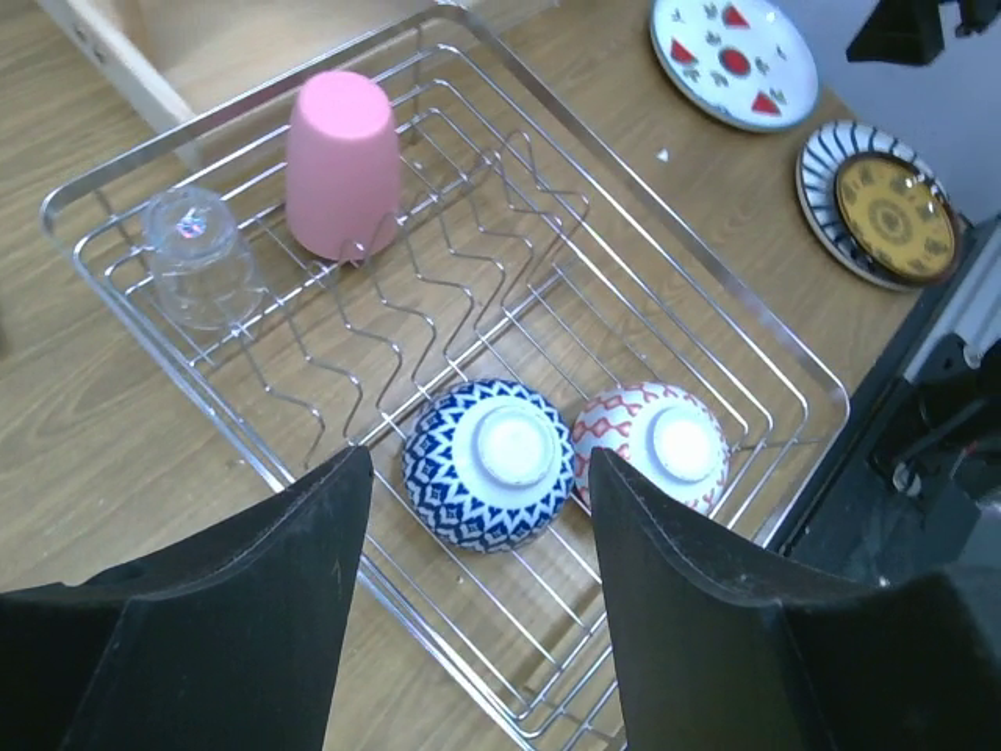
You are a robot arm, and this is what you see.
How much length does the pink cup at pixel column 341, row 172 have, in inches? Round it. 5
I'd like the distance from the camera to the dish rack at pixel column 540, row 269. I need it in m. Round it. 0.51
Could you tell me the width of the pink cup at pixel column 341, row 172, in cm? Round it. 7
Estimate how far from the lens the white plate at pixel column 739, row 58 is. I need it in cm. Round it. 66
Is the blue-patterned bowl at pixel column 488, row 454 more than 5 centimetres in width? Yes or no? Yes
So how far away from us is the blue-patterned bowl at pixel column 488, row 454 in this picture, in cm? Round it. 36
